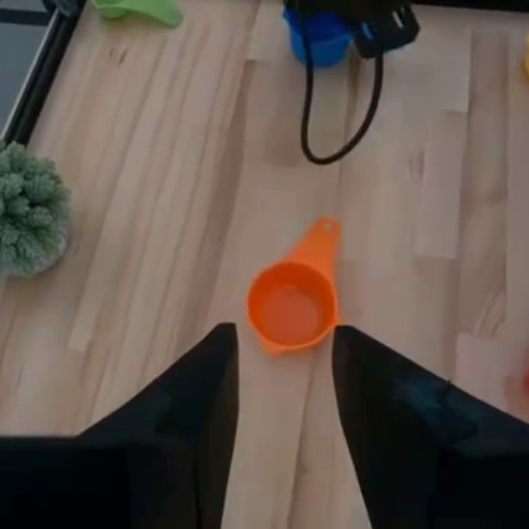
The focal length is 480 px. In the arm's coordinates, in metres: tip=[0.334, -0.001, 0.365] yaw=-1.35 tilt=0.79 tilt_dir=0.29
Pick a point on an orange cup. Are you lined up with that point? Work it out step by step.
Orange cup: pixel (291, 306)
Where the gripper would land, going straight down: (292, 456)
Gap right in the image ≈ 0.005 m
Gap up in the image ≈ 0.142 m
Image right, in the arm's axes = (cos(yaw), sin(yaw)) = (cos(-1.35), sin(-1.35)) = (0.219, -0.976)
Image up, in the arm's axes = (-sin(yaw), cos(yaw)) = (0.976, 0.219)
Move = gap right × image right + gap up × image up = 0.005 × (0.219, -0.976) + 0.142 × (0.976, 0.219) = (0.140, 0.026) m
New position = tip + move = (0.334, -0.001) + (0.140, 0.026) = (0.474, 0.025) m
Length of the move = √(0.140² + 0.026²) = 0.142 m
Lined up (within 0.02 m)? 0.142 ≥ 0.02, so no
